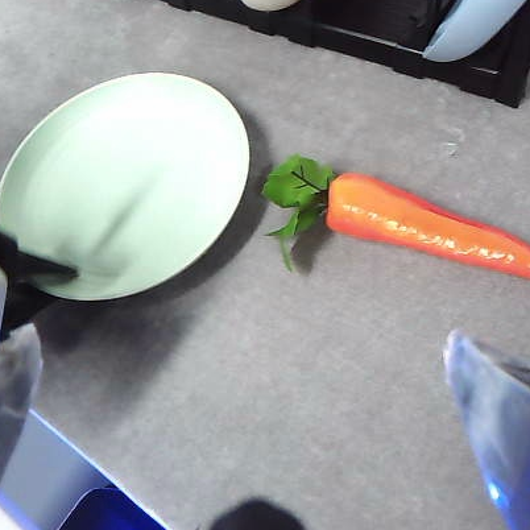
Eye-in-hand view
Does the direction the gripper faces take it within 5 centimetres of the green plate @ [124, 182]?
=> No
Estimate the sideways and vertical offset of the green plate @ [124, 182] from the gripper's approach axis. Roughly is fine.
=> Left by 10 centimetres, down by 6 centimetres
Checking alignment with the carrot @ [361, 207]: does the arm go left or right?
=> Right
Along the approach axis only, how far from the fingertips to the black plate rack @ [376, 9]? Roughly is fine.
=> ~40 centimetres
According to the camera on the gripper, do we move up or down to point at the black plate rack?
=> Up
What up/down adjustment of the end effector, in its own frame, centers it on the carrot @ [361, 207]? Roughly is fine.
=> Down by 5 centimetres
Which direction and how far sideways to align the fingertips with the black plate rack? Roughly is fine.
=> Right by 10 centimetres
